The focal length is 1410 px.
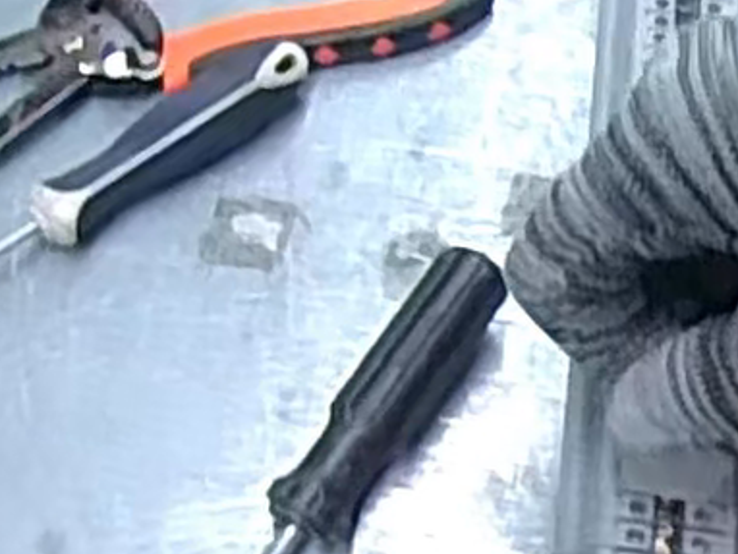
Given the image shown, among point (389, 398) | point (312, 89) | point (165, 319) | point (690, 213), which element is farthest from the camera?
point (312, 89)

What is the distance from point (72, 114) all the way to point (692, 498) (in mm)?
217

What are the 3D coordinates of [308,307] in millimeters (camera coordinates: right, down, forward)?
(-16, 8, 378)

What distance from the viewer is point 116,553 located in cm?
34.3

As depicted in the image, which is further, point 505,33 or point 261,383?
point 505,33

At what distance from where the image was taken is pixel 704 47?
10.39 inches

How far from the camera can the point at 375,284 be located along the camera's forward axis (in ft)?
1.248

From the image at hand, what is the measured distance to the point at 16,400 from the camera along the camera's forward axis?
1.201 feet

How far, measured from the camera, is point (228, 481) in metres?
0.353

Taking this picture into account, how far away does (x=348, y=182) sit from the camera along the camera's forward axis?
1.308 ft

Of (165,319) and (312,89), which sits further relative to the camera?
(312,89)

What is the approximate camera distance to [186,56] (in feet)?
1.347

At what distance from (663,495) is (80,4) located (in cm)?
24.1

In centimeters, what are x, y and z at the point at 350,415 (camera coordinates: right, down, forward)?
(-0.4, 3.3, 33.7)

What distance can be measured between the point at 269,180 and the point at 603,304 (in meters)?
0.147

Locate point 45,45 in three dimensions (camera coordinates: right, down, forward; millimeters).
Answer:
(-97, -69, 422)

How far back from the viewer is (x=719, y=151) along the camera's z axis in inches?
9.85

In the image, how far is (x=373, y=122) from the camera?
41.1 centimetres

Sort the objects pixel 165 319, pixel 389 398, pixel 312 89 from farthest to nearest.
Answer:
pixel 312 89 → pixel 165 319 → pixel 389 398

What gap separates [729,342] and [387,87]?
18.5 centimetres

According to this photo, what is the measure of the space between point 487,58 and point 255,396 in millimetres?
128

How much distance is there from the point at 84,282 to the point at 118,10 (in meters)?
0.095

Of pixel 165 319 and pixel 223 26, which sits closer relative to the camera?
pixel 165 319
